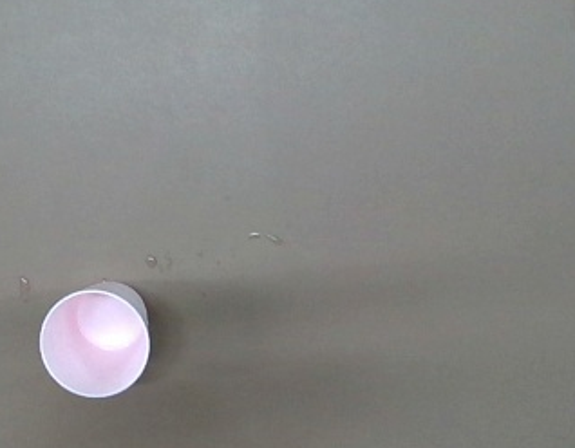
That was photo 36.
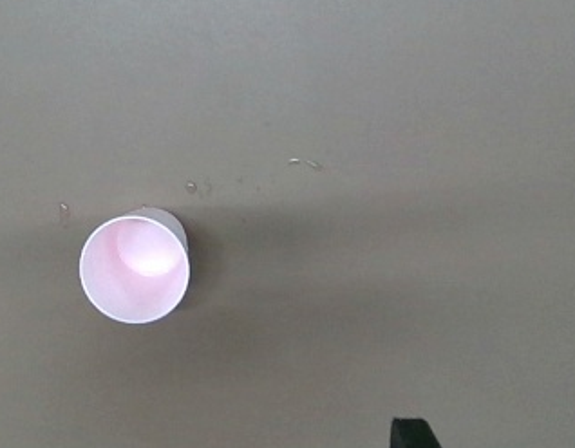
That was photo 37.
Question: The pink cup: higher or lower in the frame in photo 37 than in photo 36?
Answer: higher

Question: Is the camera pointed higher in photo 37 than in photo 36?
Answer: no

